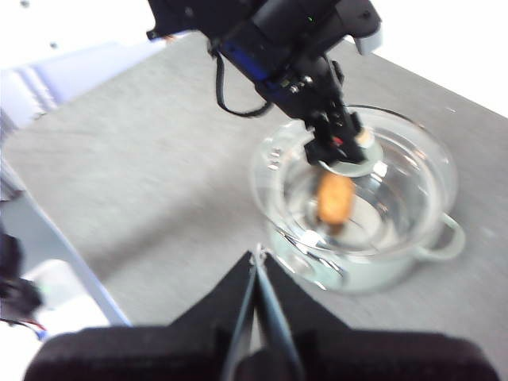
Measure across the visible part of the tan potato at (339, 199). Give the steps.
Physical span ≈ 5.1 cm
Endpoints: (317, 196), (352, 202)
Span in pixels = √((352 - 317)² + (202 - 196)²) = 36 px
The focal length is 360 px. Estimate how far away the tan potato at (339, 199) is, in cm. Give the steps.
Depth = focal length · physical span / span in pixels = 360 · 5.1 / 36 = 51.0 cm
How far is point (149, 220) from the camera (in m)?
0.637
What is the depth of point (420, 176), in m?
0.507
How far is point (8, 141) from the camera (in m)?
0.752
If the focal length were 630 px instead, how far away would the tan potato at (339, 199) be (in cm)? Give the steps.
Depth = focal length · physical span / span in pixels = 630 · 5.1 / 36 = 89.2 cm
